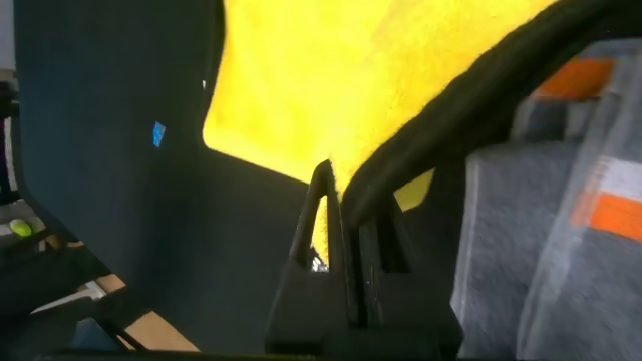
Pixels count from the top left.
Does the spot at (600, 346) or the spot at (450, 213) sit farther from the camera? The spot at (450, 213)
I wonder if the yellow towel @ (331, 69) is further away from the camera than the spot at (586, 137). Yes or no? Yes
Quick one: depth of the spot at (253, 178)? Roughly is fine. 28 cm
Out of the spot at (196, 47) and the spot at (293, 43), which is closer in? The spot at (293, 43)
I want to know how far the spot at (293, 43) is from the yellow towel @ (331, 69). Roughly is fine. 3 cm
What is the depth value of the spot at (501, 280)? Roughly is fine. 17 cm
